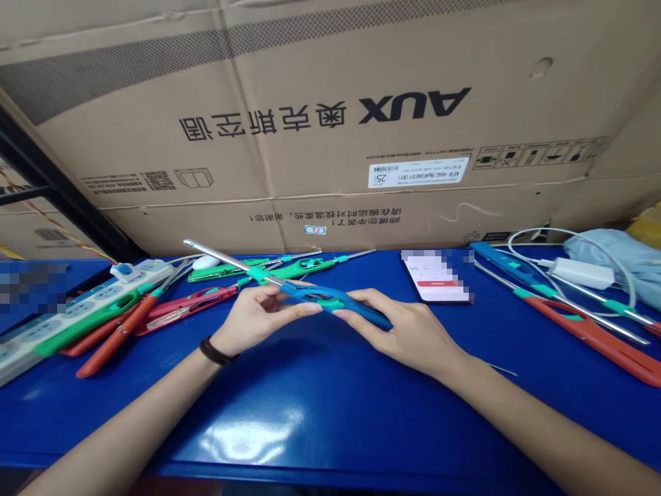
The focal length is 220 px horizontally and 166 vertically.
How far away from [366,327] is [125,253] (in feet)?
1.929

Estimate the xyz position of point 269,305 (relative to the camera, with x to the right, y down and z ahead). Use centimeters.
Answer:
(-7.3, 9.0, 25.8)

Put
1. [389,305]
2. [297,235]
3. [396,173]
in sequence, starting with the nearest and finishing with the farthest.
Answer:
1. [389,305]
2. [396,173]
3. [297,235]

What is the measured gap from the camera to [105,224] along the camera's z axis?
44.2cm

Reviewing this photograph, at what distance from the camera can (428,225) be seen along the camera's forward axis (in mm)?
451

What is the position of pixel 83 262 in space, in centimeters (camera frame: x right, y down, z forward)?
(-64.6, 5.0, 52.9)

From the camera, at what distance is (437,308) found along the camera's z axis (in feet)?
1.110

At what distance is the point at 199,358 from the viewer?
0.204 metres

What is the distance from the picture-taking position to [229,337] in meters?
0.214

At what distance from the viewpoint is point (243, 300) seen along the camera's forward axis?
0.229 m

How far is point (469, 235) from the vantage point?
0.475 m

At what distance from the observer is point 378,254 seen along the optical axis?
477 millimetres

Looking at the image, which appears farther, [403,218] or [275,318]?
[403,218]

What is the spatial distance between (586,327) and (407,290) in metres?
0.212

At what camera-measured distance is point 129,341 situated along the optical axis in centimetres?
29.5

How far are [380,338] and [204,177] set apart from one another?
40.1 cm

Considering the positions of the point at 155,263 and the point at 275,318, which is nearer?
the point at 275,318

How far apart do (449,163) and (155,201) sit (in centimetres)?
51.4

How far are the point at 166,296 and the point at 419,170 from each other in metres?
0.508

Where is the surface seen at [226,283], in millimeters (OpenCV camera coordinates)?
(-210, 94, 427)

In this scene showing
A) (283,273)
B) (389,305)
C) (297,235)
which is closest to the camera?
(389,305)

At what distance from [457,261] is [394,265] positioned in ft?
0.394
